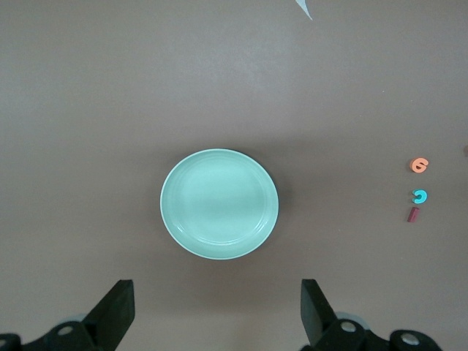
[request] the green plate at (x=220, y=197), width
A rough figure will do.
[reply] Maybe 20 centimeters.
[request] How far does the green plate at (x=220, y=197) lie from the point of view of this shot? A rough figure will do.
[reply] Maybe 49 centimeters.
